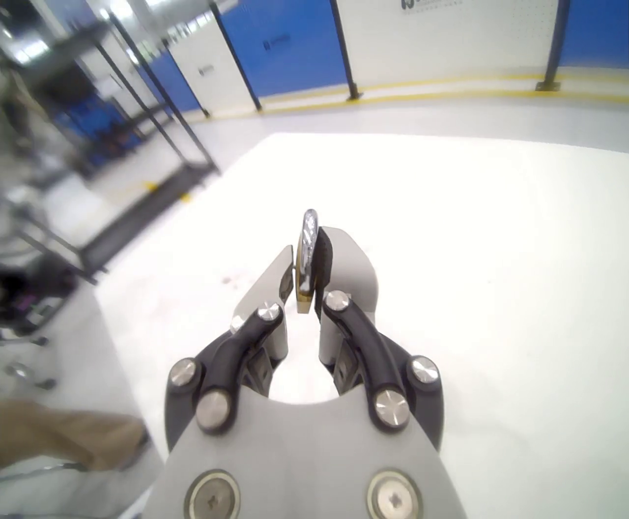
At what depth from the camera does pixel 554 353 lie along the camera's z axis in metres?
0.172

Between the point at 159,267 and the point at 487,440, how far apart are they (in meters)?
0.499

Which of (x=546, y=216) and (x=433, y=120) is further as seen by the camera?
(x=433, y=120)

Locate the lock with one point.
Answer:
[304,294]

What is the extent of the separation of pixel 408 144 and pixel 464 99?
1697 millimetres

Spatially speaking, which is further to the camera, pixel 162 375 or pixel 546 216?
pixel 162 375

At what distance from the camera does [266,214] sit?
42.6 centimetres

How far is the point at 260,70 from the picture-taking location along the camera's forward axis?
2.678 meters

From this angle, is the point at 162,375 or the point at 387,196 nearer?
the point at 162,375

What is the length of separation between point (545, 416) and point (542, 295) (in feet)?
0.330

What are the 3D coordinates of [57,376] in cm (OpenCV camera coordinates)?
(-145.7, 72.9, 125.6)

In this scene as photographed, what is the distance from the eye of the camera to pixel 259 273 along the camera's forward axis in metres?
0.332

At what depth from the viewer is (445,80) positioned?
5.807 feet

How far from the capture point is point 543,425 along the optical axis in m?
0.148

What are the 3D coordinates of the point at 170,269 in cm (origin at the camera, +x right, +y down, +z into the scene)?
(-24.3, 3.3, 41.2)

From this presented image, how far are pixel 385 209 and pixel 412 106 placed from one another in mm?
1886

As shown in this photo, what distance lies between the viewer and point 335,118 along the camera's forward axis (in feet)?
7.008

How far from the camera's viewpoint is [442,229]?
28.0cm
